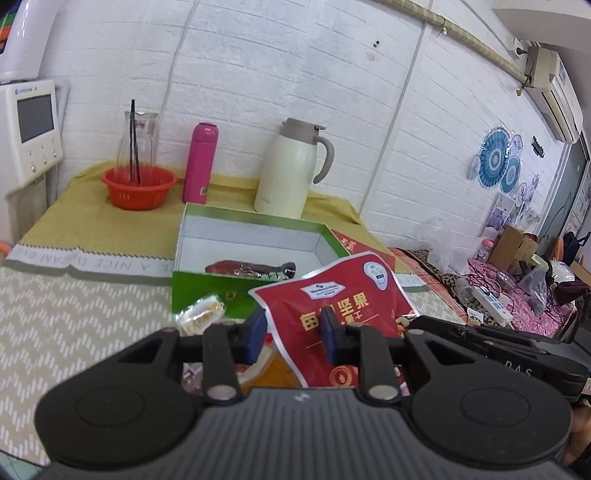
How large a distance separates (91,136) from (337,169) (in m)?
0.718

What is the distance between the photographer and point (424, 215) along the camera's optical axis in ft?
3.432

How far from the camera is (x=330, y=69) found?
64.8 cm

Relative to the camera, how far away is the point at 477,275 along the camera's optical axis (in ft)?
3.472

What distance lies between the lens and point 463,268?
0.982 meters

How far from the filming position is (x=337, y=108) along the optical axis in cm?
71.5

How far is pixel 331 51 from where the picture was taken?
24.29 inches

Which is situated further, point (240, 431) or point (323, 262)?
point (323, 262)

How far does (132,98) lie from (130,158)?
18.7 centimetres

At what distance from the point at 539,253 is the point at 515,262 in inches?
43.67

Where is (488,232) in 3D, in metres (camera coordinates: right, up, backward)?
(1.036, 0.075, -1.299)

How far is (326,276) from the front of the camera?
6.85 inches

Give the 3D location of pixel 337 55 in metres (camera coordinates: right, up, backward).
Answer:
(0.093, 0.527, -0.628)

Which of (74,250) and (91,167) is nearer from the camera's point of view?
(74,250)

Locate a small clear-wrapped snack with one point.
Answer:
(201, 312)

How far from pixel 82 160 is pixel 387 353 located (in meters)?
0.796

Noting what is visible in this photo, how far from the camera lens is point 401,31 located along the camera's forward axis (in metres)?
0.630

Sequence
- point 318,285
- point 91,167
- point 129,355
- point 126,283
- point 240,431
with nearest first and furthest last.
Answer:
1. point 240,431
2. point 129,355
3. point 318,285
4. point 126,283
5. point 91,167
